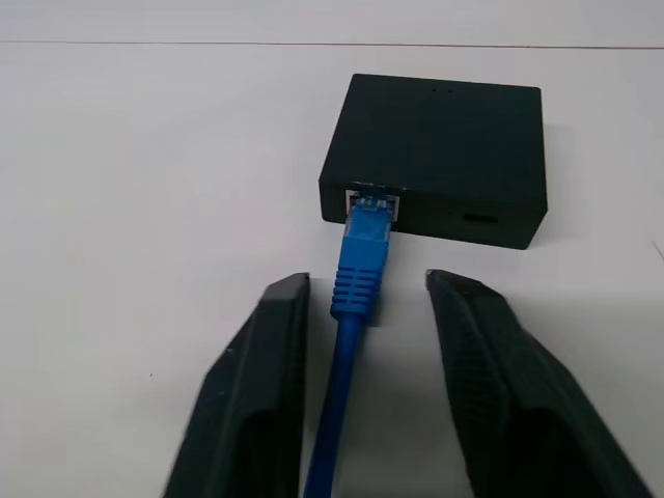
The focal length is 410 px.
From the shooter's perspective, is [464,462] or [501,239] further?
[501,239]

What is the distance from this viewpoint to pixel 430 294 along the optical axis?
101 mm

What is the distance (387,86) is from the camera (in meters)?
0.123

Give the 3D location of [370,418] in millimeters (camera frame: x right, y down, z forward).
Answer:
(9, 36, 86)

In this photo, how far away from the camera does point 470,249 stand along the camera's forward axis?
11.1 centimetres

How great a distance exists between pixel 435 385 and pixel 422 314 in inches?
0.70

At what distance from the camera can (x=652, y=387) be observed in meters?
0.091

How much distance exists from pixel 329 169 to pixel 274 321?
0.165 ft

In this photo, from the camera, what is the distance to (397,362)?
94mm

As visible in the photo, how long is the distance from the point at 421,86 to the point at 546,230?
0.180ft

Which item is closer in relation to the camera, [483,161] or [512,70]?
[483,161]

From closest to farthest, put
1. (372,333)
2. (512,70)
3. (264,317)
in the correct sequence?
(264,317) < (372,333) < (512,70)

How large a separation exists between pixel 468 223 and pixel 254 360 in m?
0.068

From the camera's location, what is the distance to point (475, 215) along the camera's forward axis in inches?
4.06

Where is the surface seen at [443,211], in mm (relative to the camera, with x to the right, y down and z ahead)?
(30, -10, 105)

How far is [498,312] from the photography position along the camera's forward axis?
0.071 meters

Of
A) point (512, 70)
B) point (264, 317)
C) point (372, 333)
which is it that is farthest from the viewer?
point (512, 70)

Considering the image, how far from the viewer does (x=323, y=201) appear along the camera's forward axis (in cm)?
11.2

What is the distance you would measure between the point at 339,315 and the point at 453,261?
0.036 meters

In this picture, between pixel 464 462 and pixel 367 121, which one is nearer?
pixel 464 462

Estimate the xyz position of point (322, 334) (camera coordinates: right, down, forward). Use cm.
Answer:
(-0.1, 2.1, 9.9)

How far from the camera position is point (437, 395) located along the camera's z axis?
8.8 centimetres

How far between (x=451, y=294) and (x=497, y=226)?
0.035 metres
